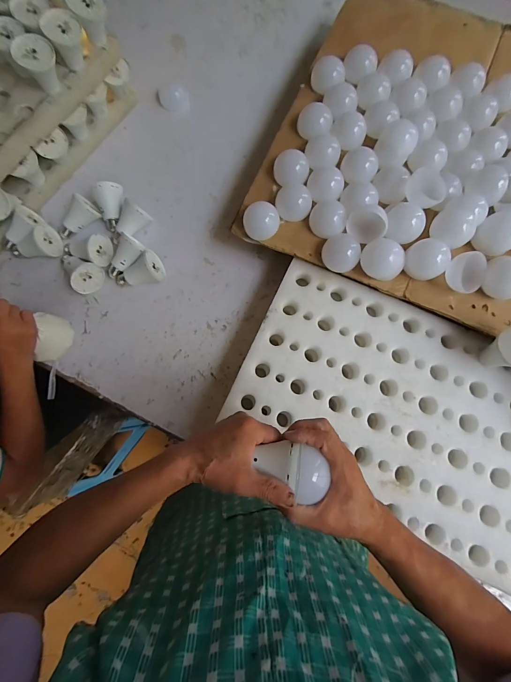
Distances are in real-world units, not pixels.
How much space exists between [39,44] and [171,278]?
464 mm

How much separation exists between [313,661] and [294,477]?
127mm

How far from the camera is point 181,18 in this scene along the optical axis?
810mm

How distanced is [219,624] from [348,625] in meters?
0.096

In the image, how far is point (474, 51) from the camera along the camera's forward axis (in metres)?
0.656

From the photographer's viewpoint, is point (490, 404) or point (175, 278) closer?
point (490, 404)

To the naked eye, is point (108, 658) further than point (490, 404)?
No

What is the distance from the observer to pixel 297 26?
80.7 cm

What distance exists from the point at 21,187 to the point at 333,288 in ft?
2.284

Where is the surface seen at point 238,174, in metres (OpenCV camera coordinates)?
(-0.038, -0.383, 0.708)

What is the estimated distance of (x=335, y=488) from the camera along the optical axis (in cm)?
30.7

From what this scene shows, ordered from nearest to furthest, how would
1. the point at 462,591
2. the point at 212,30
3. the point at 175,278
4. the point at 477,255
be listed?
the point at 462,591 → the point at 477,255 → the point at 175,278 → the point at 212,30

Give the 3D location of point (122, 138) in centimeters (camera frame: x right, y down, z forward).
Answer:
(-31.8, -48.2, 73.3)

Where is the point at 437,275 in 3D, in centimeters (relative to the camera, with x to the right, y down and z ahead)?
(31.0, -11.1, 52.4)

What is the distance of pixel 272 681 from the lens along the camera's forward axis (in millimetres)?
190

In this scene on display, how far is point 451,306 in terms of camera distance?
0.535 meters

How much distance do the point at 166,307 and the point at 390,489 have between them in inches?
20.76

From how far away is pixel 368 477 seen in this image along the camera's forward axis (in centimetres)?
49.7

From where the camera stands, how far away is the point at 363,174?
558mm

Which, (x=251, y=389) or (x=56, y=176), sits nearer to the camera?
(x=251, y=389)

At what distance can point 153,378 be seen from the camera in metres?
0.606

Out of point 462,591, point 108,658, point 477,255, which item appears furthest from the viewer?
point 477,255

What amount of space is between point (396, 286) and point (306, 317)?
0.166 m
